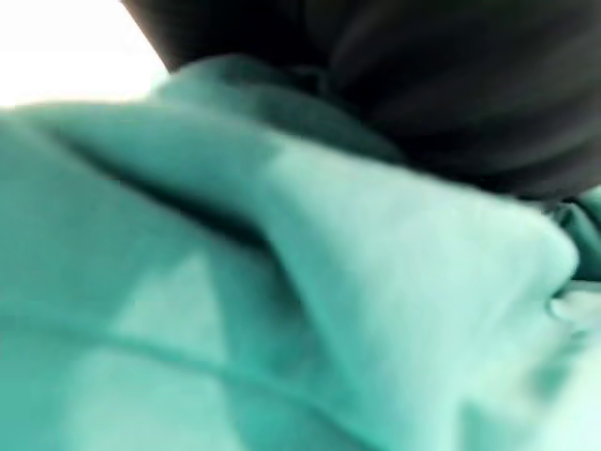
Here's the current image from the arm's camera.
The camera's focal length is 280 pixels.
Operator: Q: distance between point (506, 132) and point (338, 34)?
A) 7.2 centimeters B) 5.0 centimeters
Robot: B)
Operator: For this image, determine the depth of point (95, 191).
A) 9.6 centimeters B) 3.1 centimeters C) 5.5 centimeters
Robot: C)
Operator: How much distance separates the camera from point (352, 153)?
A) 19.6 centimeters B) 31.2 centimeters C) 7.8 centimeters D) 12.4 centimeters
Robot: C)
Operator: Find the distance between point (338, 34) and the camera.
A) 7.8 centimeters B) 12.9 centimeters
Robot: A)
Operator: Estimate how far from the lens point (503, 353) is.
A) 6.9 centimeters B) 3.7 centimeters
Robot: A)
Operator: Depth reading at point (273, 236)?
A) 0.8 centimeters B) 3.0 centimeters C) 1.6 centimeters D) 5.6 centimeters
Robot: D)
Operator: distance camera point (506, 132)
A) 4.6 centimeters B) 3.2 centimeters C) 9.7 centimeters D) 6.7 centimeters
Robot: D)
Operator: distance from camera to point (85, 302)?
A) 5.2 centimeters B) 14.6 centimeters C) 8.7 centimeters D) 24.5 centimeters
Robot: A)
